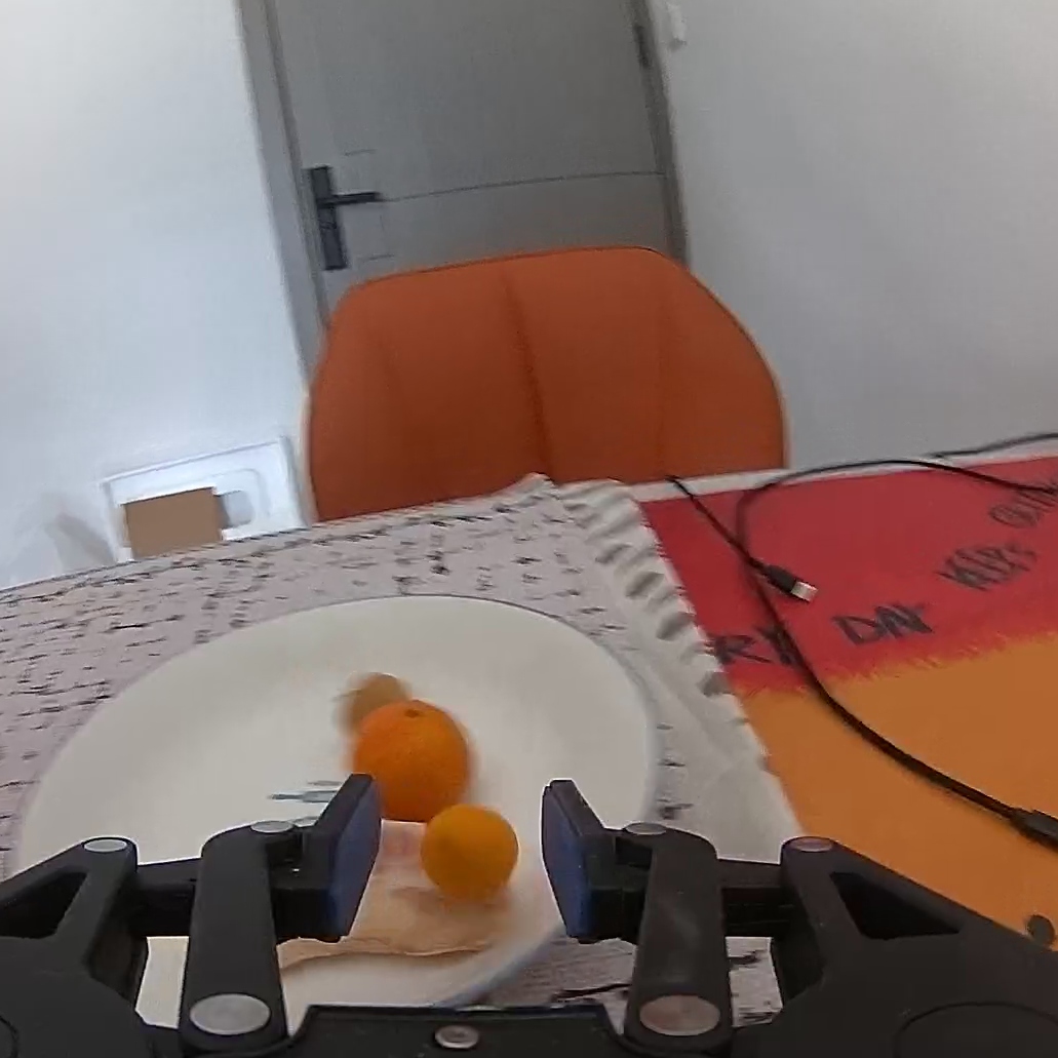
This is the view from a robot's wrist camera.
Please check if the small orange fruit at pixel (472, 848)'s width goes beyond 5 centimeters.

No.

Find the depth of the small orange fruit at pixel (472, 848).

About 18.4 centimeters.

